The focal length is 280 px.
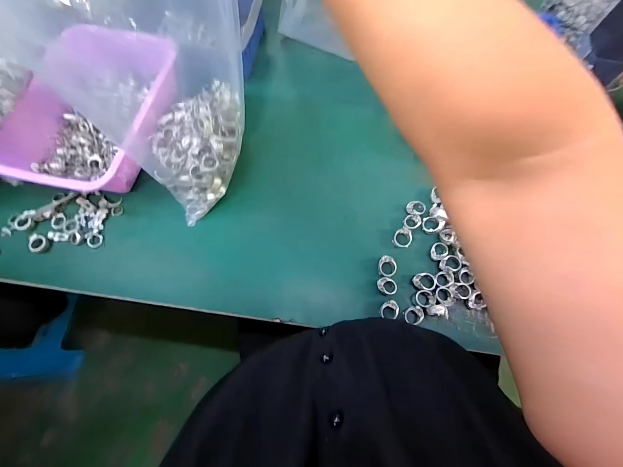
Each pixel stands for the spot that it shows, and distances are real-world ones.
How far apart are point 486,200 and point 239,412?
0.747ft

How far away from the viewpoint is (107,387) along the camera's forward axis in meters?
1.047

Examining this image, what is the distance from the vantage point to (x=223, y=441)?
19.4 cm

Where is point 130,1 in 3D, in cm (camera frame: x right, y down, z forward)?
(-37.1, -47.5, 56.9)

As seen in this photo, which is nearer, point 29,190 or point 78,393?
point 29,190

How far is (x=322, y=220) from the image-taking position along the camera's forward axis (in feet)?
1.614

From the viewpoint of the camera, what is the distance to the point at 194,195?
440 millimetres

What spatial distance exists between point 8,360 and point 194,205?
0.916m

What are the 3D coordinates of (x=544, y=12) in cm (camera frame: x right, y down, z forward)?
(39.8, -37.7, 47.3)

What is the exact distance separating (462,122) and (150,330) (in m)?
1.287

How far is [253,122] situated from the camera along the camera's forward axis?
1.700 ft

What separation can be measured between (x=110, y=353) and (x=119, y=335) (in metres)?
0.069

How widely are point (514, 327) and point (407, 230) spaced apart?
0.911ft

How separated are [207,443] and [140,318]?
1.114m

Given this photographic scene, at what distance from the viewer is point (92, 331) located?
1.050m

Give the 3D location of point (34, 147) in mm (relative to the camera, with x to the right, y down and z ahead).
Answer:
(-453, -141, 454)

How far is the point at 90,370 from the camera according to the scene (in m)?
1.038

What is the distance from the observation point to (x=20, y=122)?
43.0 centimetres

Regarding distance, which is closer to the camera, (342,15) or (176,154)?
(342,15)

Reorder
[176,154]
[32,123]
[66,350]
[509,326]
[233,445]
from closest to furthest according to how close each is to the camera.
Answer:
[509,326] → [233,445] → [176,154] → [32,123] → [66,350]

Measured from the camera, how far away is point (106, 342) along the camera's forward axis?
3.488 feet

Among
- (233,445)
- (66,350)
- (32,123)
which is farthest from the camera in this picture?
(66,350)

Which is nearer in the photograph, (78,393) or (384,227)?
(384,227)
